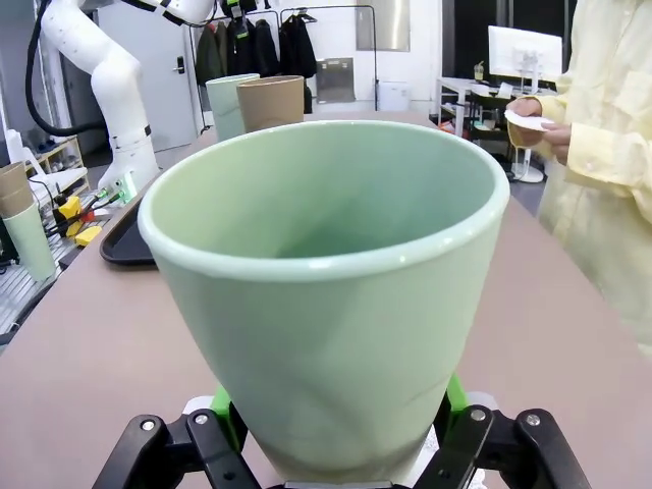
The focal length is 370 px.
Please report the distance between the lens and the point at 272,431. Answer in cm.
Roughly 9.6 cm.
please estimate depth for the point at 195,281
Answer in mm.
Roughly 64 mm.
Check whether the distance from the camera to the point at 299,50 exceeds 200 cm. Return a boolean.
True
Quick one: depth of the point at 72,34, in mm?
Roughly 606 mm.
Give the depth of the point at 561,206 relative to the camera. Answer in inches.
Roughly 20.6 in.
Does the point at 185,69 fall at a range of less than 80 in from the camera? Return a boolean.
False
